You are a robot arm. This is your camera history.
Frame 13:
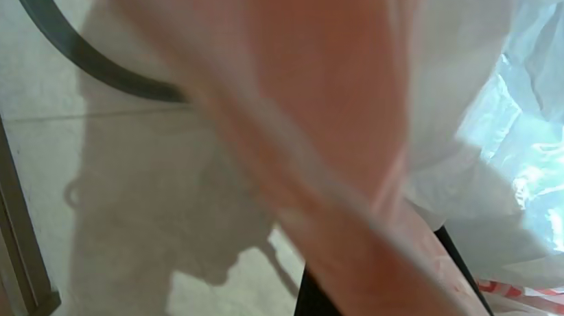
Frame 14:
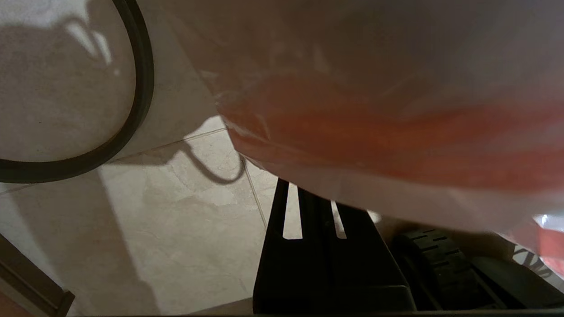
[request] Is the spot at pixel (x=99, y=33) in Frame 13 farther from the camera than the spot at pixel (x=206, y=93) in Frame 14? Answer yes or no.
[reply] yes
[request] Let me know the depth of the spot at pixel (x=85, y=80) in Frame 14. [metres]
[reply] 0.285 meters
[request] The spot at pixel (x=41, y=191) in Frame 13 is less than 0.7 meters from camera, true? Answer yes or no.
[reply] yes
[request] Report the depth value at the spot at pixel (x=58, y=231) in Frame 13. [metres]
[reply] 0.432 meters
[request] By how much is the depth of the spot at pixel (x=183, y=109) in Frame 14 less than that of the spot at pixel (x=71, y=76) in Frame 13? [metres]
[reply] 0.077 meters
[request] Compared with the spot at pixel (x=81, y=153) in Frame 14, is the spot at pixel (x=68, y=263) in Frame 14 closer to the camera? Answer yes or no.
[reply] no
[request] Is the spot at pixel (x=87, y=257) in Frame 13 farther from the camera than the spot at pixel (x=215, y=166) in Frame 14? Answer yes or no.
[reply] yes
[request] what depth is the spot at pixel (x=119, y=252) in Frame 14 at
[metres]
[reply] 0.387 meters
